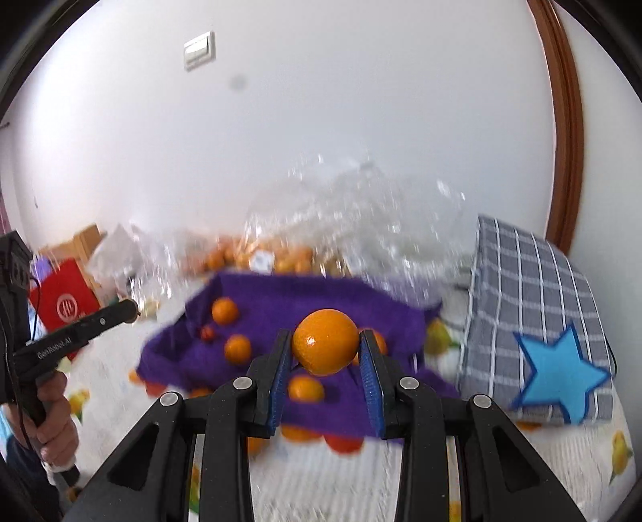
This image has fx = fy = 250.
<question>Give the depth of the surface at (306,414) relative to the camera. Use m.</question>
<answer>About 0.196 m.</answer>
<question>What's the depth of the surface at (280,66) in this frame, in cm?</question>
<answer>The surface at (280,66) sits about 35.9 cm away.</answer>
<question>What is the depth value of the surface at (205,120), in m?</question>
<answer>Its depth is about 0.437 m.</answer>
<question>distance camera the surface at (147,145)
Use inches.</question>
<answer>I'd estimate 19.0 in.</answer>
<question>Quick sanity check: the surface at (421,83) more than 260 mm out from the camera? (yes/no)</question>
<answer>Yes</answer>
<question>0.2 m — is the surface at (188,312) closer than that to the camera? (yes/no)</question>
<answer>No</answer>
